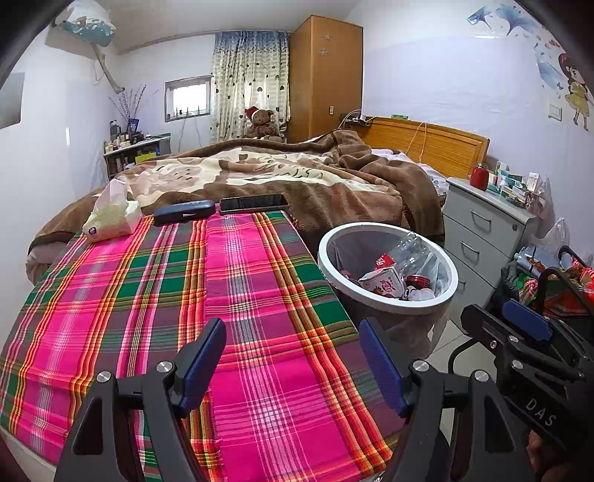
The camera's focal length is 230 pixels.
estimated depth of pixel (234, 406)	15.7 cm
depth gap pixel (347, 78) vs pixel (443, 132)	64.2 cm
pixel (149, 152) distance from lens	189.7 cm
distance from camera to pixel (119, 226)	37.9 cm
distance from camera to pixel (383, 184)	88.8 cm
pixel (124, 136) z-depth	173.3 cm
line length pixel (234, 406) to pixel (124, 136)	285.1 cm
